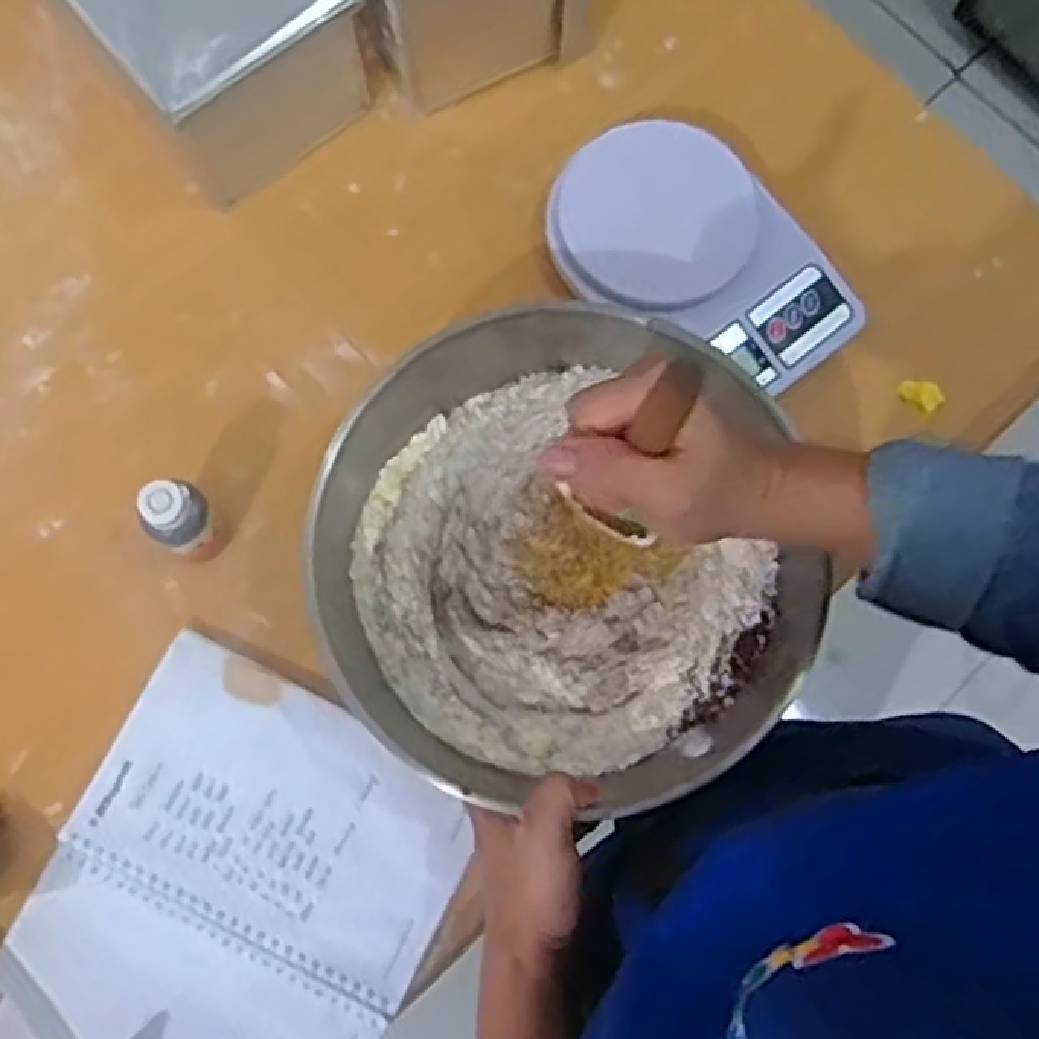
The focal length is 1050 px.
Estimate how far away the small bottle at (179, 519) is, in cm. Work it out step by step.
Endpoints: (138, 521), (216, 521)
Physical span ≈ 4.5 cm
Apparent span = 216 - 138 = 78 px
Distance from the camera = focal length × physical span / apparent span = 1050 × 4.5 / 78 = 60.6 cm
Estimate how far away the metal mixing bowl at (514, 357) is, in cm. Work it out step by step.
Endpoints: (306, 567), (833, 567)
Physical span ≈ 28.8 cm
Apparent span = 833 - 306 = 527 px
Distance from the camera = focal length × physical span / apparent span = 1050 × 28.8 / 527 = 57.4 cm
